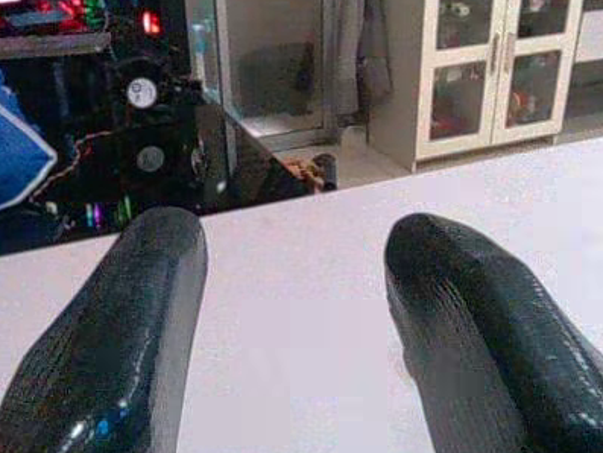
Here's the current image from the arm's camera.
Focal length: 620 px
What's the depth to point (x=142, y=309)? ~68 millimeters
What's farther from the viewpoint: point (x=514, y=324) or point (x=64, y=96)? point (x=64, y=96)
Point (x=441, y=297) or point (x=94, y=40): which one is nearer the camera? point (x=441, y=297)
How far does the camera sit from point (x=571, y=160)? ~865 millimeters
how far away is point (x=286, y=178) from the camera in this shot ~886 millimeters
